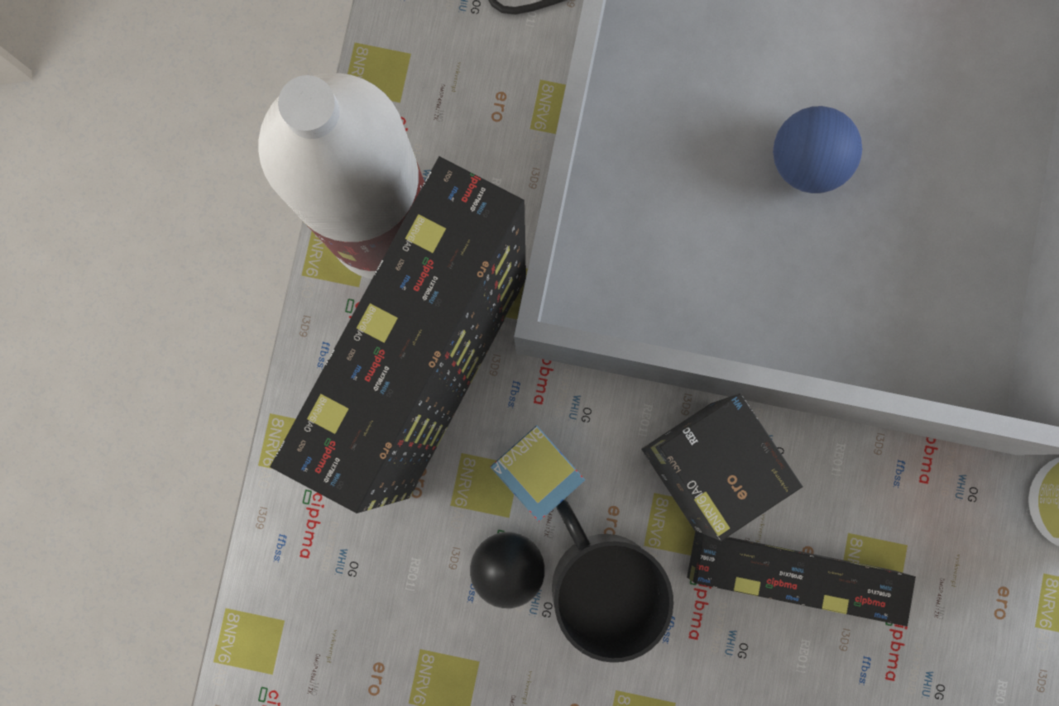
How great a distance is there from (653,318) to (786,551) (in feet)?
0.68

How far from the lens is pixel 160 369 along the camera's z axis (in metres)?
1.60

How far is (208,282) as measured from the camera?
1615 millimetres

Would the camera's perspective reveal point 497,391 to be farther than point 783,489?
Yes

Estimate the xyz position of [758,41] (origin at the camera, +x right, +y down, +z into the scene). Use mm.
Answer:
(185, -252, 923)

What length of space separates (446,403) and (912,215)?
1.343ft

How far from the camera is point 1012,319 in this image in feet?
2.96

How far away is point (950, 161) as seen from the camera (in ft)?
3.00

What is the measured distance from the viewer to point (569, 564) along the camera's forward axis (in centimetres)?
80.1

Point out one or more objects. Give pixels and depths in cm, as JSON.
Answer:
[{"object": "ball", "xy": [507, 570], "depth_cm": 82.9}, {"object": "box", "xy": [721, 467], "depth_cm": 76.5}]

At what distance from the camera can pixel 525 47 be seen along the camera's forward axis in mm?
926

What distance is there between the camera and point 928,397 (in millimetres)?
895

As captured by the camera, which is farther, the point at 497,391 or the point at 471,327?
the point at 497,391

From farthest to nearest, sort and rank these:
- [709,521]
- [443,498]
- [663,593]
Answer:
1. [443,498]
2. [663,593]
3. [709,521]

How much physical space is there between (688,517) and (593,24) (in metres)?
0.37

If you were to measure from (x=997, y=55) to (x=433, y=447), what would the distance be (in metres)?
0.55

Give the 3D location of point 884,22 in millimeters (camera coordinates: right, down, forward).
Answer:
(288, -268, 925)

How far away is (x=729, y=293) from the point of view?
90.3 centimetres
